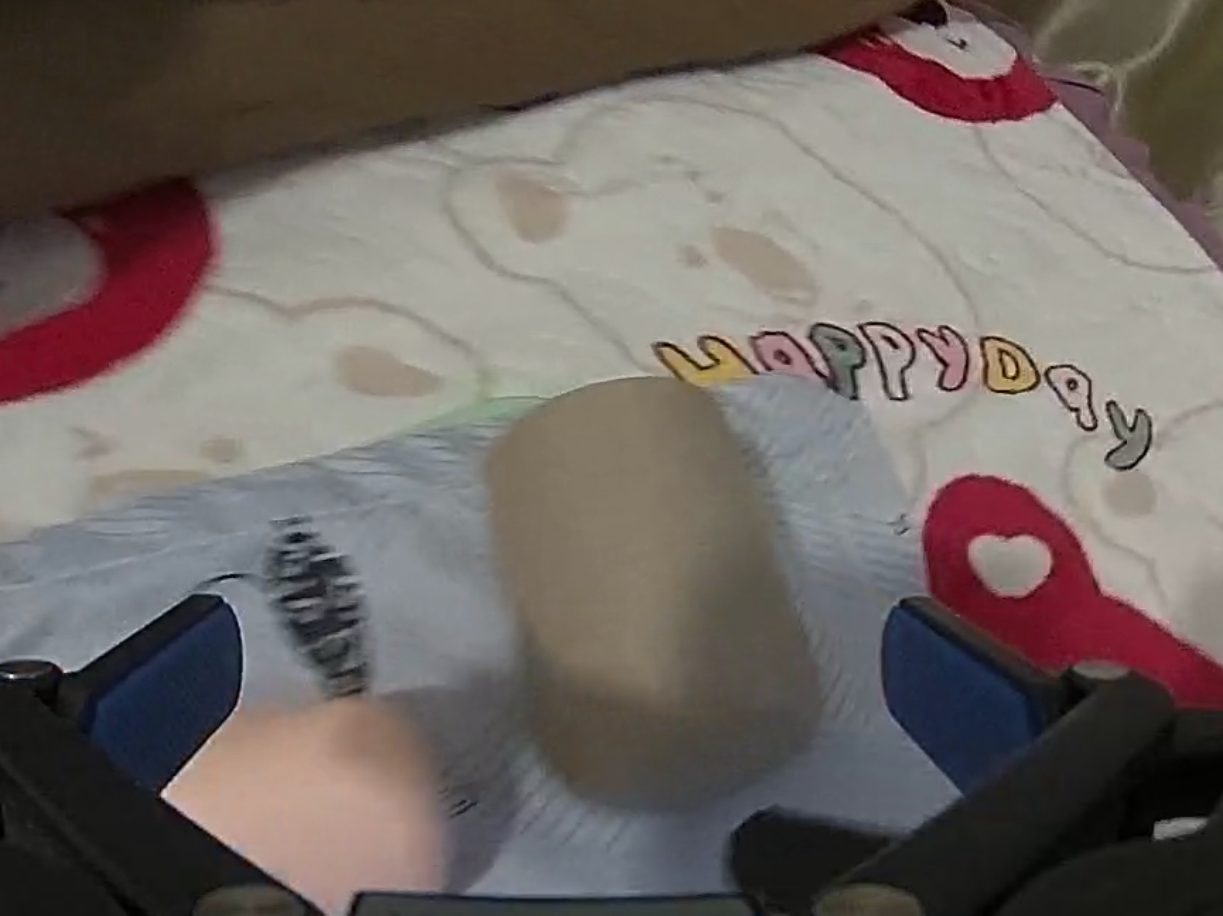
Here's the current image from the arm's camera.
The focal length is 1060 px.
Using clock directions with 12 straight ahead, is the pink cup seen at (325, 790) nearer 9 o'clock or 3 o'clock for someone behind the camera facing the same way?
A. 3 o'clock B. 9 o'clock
B
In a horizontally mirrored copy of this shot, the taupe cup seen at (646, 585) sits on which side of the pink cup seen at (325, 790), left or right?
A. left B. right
A
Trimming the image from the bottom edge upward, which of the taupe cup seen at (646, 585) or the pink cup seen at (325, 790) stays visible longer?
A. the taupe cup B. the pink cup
A
